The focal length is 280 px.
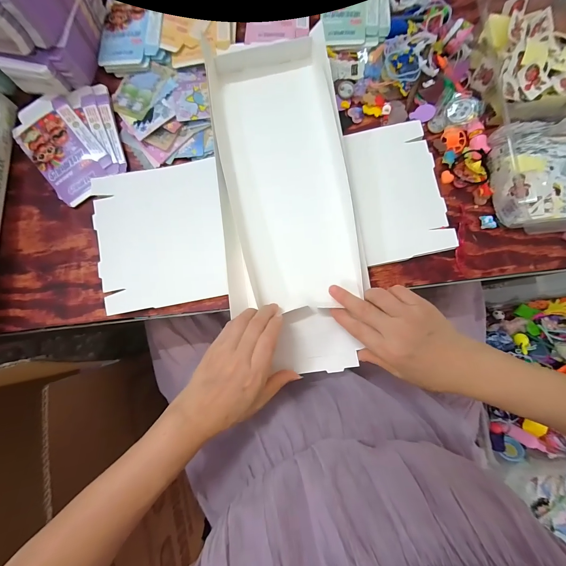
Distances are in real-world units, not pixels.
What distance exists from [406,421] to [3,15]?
0.629m

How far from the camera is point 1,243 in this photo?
1.169 ft

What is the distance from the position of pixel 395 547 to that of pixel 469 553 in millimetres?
41

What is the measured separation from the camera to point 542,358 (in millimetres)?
555

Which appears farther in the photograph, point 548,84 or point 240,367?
point 548,84

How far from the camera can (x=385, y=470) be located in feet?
0.704

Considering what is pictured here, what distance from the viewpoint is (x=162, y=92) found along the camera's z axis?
380 millimetres

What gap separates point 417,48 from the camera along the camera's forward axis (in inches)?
14.85

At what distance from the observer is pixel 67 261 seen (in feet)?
1.182

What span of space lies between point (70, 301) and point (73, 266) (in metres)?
0.045

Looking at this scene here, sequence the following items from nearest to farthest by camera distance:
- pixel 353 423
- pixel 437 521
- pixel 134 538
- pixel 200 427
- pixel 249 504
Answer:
pixel 437 521, pixel 249 504, pixel 200 427, pixel 353 423, pixel 134 538

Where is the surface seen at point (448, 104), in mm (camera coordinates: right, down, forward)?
(232, -250, 387)

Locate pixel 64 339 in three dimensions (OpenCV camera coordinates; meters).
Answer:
(-0.749, 0.193, 0.946)

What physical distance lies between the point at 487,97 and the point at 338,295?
0.356 meters

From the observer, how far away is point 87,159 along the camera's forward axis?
0.369 m

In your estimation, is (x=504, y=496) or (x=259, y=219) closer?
(x=504, y=496)

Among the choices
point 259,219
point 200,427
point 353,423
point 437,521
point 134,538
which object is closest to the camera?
point 437,521

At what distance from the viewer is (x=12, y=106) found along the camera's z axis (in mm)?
371

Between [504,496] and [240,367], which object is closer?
[504,496]

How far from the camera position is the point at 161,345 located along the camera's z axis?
0.438m

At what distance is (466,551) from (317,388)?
0.701 ft

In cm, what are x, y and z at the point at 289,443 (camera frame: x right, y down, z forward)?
(0.7, 17.9, 30.8)

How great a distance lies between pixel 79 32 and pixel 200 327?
1.378 ft
